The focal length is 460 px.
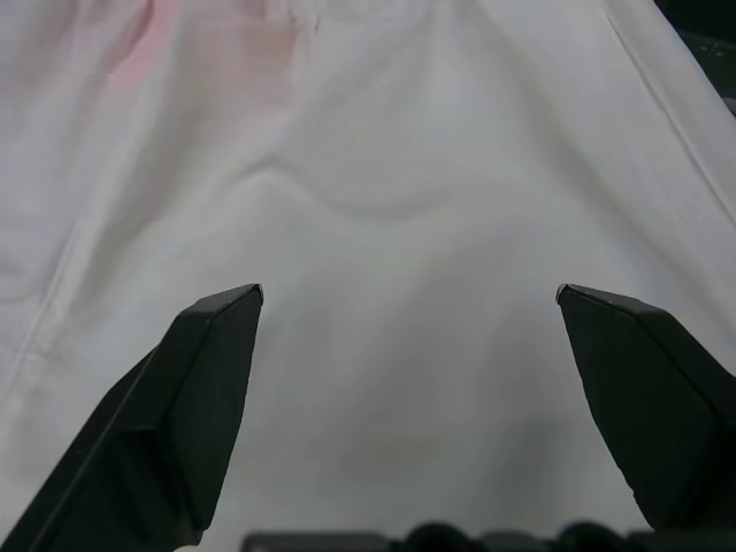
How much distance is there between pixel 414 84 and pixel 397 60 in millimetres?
15

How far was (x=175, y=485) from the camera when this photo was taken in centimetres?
6.4

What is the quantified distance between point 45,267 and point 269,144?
0.099 m

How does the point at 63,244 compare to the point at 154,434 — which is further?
the point at 63,244

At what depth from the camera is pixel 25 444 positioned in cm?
14.6

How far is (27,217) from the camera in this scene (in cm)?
18.1

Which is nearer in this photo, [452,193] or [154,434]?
[154,434]

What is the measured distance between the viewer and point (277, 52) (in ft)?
0.673

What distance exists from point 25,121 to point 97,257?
8.3cm

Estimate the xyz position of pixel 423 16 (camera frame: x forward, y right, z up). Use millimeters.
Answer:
(204, 25, 117)

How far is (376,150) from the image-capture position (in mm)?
185

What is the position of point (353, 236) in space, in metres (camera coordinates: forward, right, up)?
(0.170, -0.005, 0.015)

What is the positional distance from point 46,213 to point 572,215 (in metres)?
0.204

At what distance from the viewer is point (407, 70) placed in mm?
197

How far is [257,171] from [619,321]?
0.146 meters

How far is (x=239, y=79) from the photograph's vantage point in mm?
201

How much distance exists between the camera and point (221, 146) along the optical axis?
0.190 meters

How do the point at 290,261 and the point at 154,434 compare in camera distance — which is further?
the point at 290,261

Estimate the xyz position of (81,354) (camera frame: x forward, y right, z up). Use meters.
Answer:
(0.159, -0.101, -0.028)

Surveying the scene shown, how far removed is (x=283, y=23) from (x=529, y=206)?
0.142 metres

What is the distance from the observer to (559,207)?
16.6 centimetres
